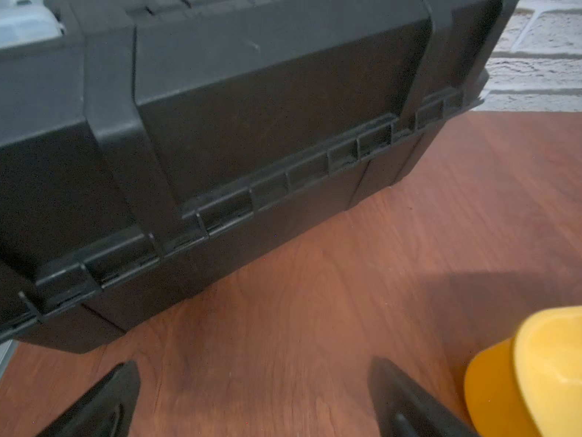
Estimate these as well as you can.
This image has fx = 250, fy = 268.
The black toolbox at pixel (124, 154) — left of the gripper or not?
yes
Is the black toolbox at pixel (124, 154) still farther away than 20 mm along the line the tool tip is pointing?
yes
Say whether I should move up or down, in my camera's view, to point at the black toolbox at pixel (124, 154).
up
